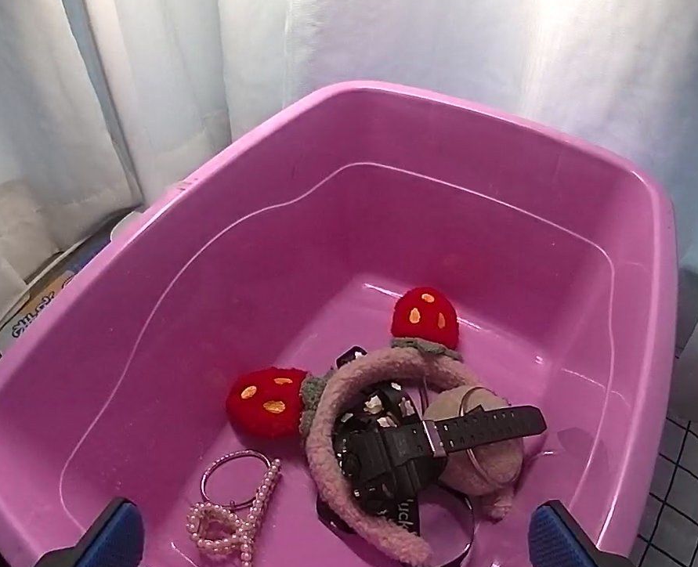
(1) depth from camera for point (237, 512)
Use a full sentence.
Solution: Point (237, 512) has a depth from the camera of 30.4 cm.
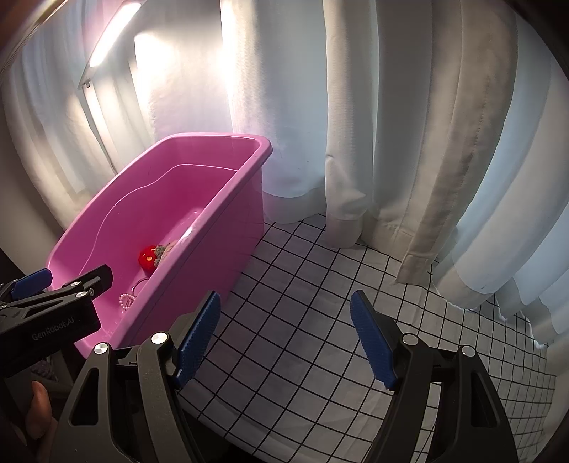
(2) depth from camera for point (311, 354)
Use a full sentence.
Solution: Point (311, 354) has a depth from the camera of 28.7 cm.
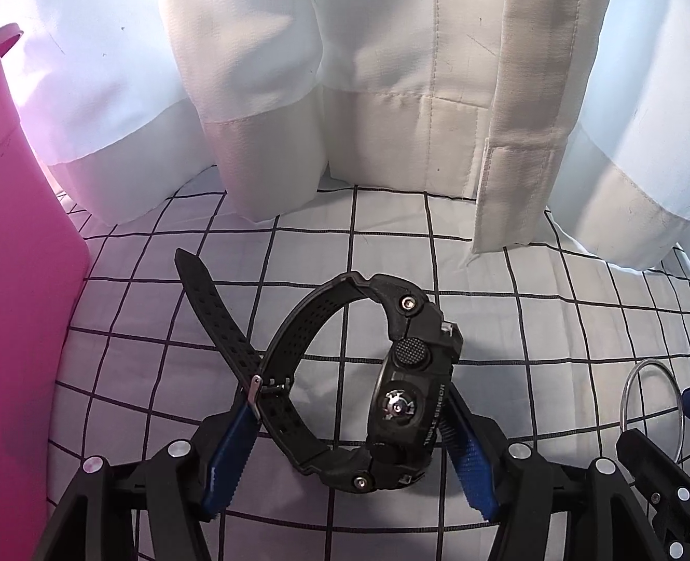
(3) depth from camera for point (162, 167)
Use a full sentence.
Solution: Point (162, 167) has a depth from the camera of 32.5 cm.
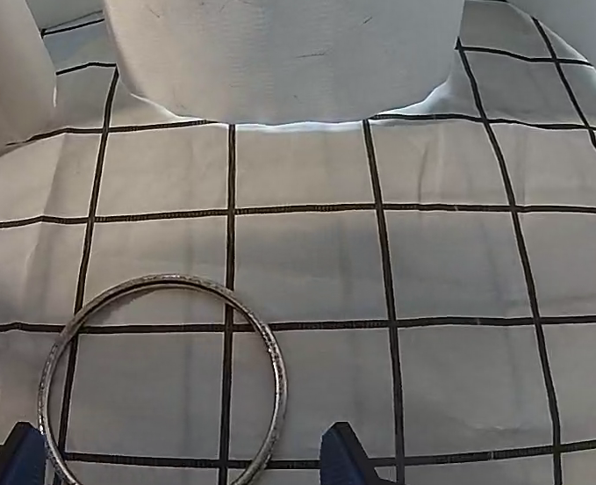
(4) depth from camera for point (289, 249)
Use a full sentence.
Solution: Point (289, 249) has a depth from the camera of 16.2 cm.
